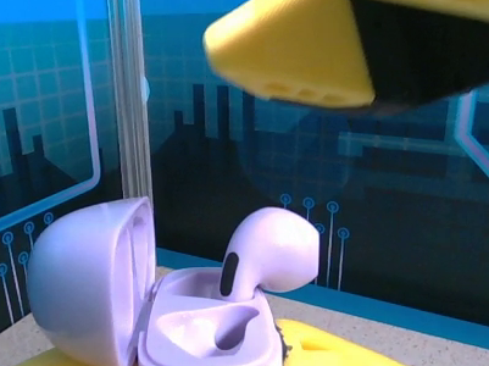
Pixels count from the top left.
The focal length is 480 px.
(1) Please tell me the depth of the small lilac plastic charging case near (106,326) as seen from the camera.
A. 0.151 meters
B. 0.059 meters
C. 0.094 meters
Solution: B
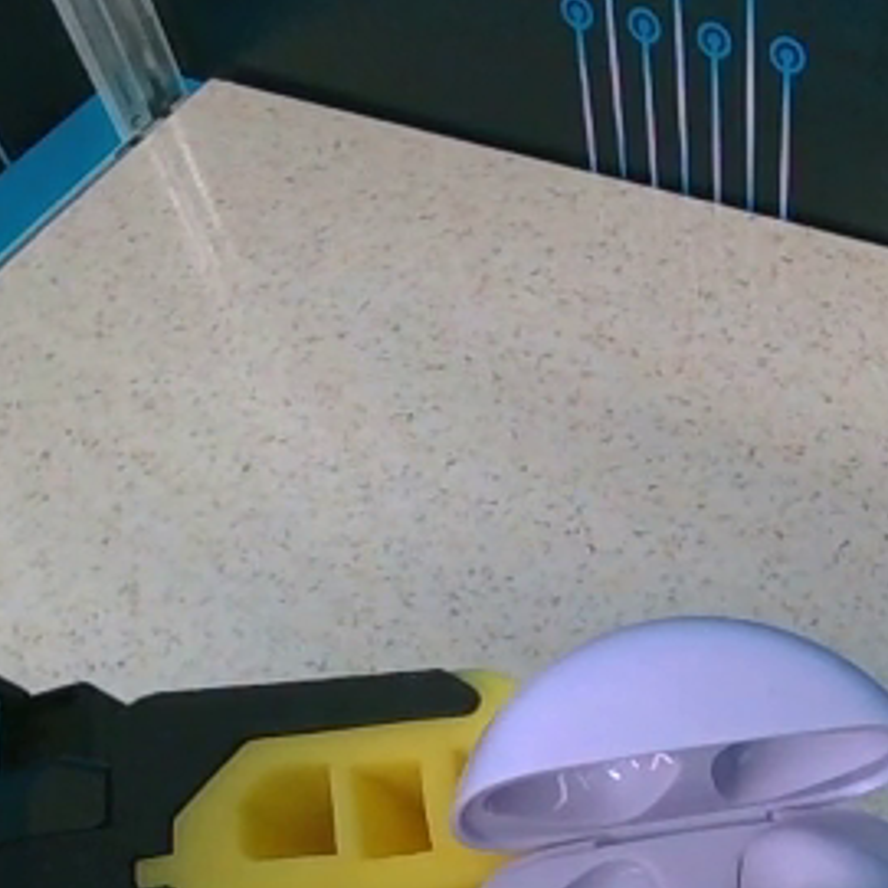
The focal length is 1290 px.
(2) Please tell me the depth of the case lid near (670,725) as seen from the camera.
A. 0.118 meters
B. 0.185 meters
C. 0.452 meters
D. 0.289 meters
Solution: A
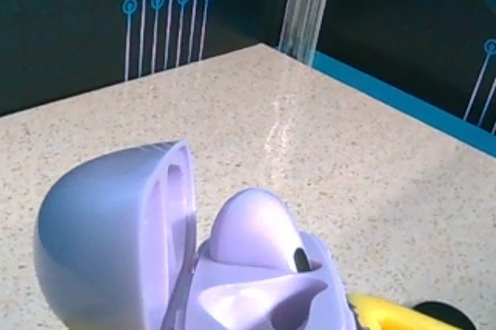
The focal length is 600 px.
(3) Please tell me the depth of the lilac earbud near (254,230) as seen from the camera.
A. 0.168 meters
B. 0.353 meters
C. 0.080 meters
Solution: C
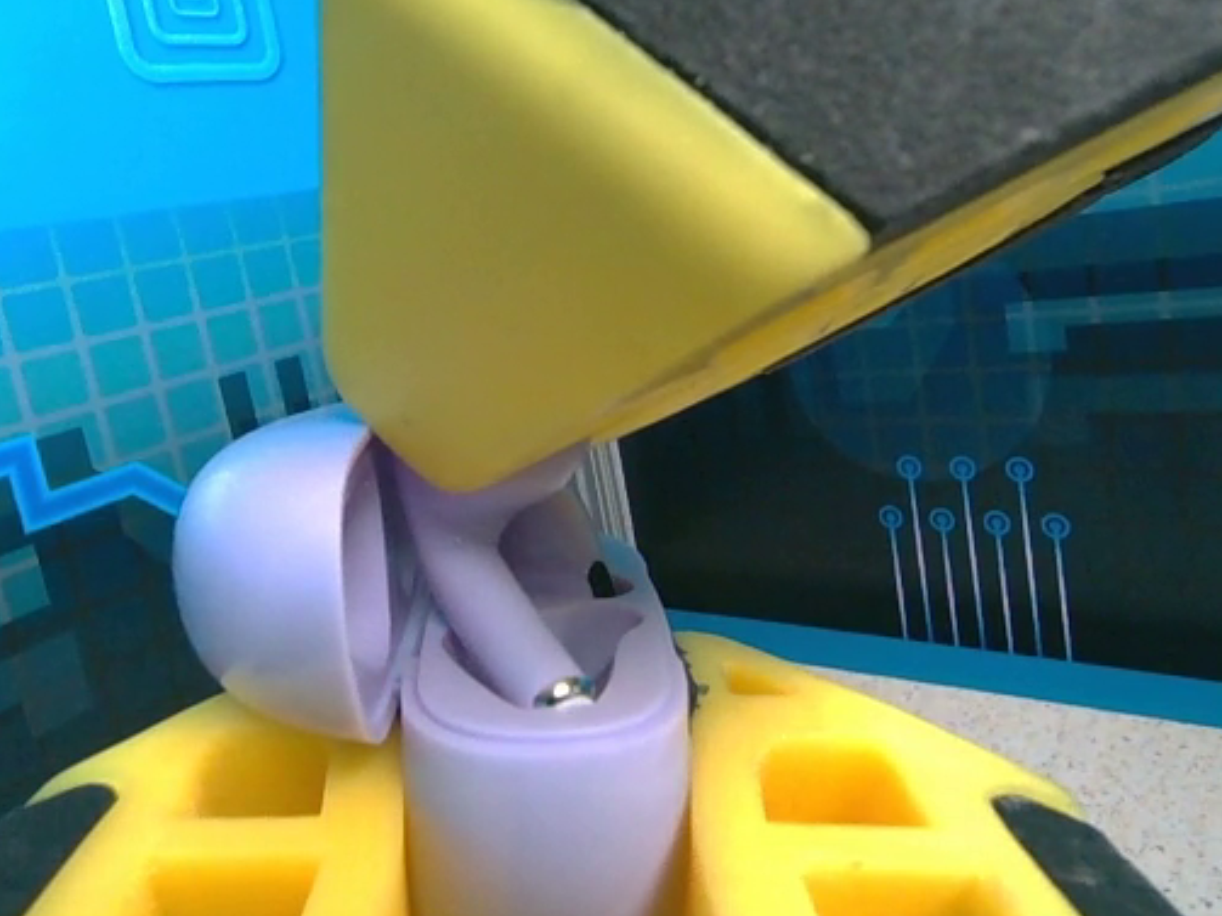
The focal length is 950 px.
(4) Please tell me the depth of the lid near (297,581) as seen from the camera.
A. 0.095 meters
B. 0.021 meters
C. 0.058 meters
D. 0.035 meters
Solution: C
